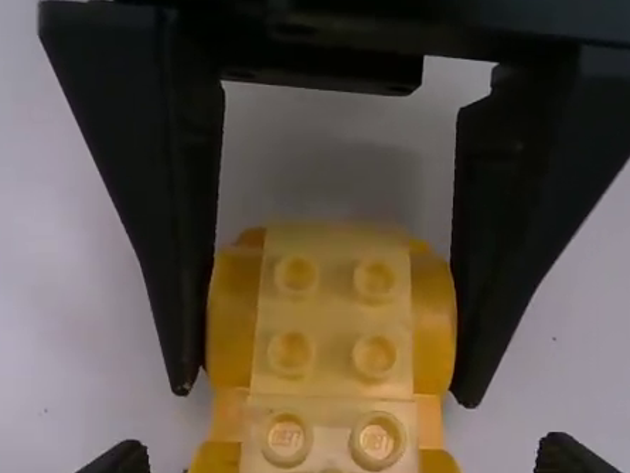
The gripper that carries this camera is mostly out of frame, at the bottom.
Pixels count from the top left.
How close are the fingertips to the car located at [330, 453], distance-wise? Around 0.005 m.
